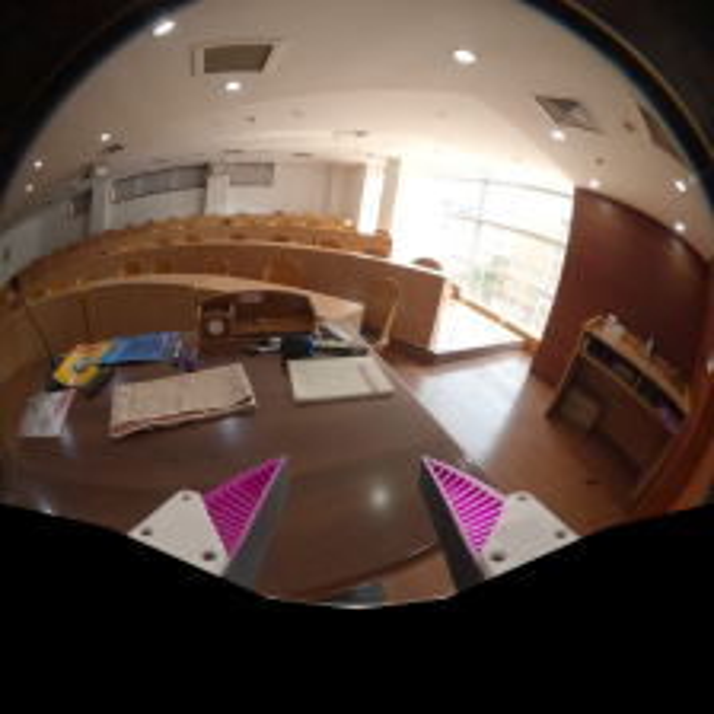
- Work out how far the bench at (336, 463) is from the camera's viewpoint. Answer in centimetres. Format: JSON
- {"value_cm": 50}
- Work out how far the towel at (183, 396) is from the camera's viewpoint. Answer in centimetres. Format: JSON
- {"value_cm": 56}
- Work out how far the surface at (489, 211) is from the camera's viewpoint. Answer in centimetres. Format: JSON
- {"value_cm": 404}
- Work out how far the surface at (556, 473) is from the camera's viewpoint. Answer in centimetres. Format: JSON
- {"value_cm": 170}
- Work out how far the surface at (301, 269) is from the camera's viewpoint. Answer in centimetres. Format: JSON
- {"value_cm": 275}
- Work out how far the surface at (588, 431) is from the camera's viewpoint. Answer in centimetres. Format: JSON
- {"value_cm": 219}
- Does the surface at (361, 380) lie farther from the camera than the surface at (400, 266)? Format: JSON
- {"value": false}
